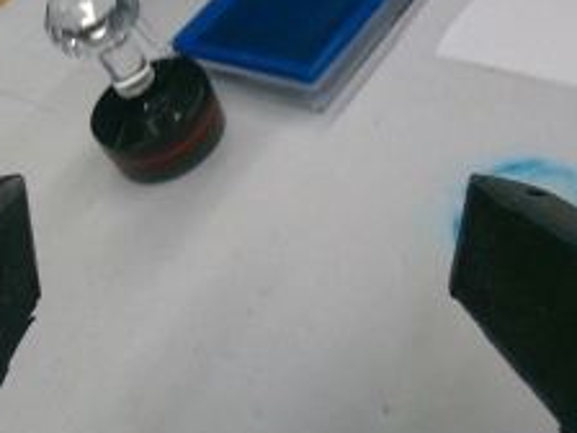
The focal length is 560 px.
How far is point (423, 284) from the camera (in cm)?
16.2
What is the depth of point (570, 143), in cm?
17.0
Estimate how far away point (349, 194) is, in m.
0.191
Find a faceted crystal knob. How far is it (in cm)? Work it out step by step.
Location: (94, 6)
Opposite edges: (56, 43), (132, 27)
Size in pixels = √((132 - 56)² + (43 - 27)²) = 78 px
Actual size ≈ 2.7 cm
Distance = focal length · actual size / size in pixels = 560 · 2.7 / 78 = 19.4 cm
